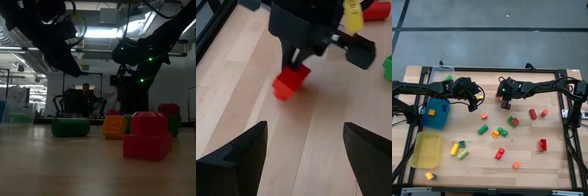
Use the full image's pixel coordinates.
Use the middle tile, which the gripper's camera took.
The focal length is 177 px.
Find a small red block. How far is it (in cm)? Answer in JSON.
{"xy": [288, 85], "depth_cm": 24.3}
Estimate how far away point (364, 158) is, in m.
0.081
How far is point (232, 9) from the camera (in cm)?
42.4
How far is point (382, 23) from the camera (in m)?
0.347
